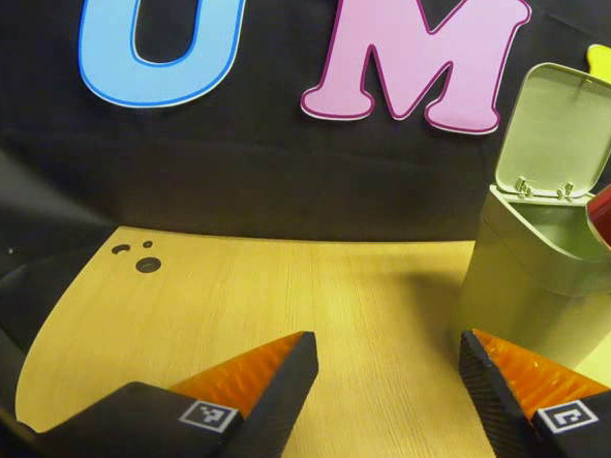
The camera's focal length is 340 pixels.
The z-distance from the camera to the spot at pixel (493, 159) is 55.0 centimetres.
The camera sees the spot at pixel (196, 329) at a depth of 50.3 centimetres.
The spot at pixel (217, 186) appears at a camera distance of 62.8 centimetres.
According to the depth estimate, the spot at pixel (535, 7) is 35.5 centimetres from the camera.
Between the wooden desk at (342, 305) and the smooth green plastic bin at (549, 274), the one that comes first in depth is the smooth green plastic bin.
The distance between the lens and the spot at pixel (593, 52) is 38.1 centimetres.
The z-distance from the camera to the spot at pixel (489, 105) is 48.6 centimetres.
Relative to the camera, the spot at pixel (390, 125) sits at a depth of 53.0 centimetres.
